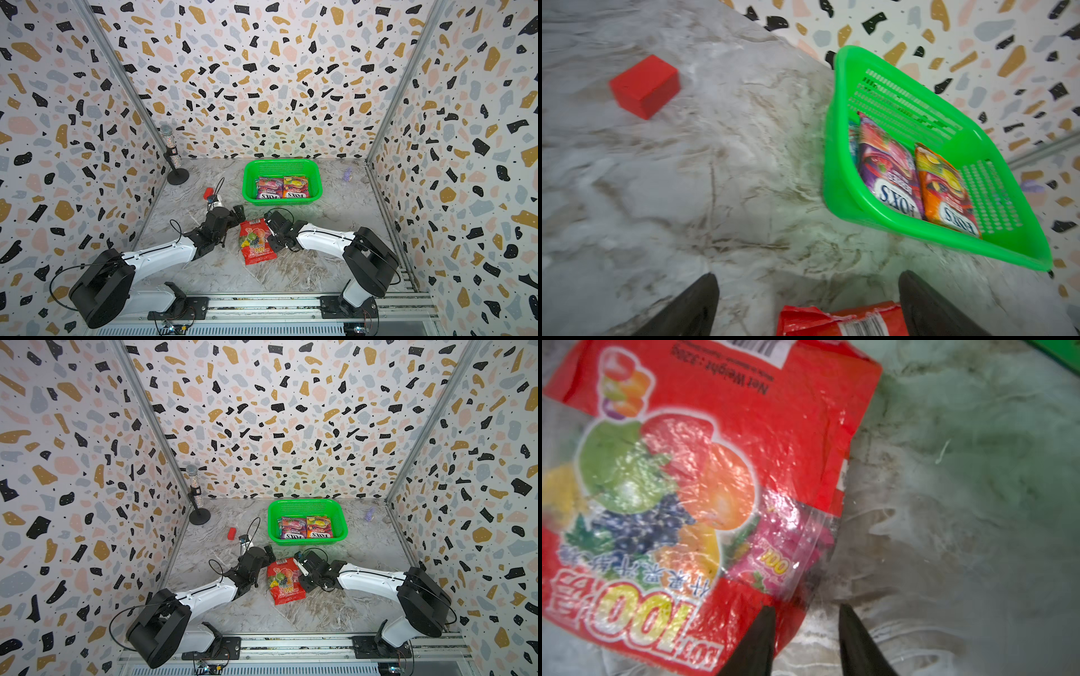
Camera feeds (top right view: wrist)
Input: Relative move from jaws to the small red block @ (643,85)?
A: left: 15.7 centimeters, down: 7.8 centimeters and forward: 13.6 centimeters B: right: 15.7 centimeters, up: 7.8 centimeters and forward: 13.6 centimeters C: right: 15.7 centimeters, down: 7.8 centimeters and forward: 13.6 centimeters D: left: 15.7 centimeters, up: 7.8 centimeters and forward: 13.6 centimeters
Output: D
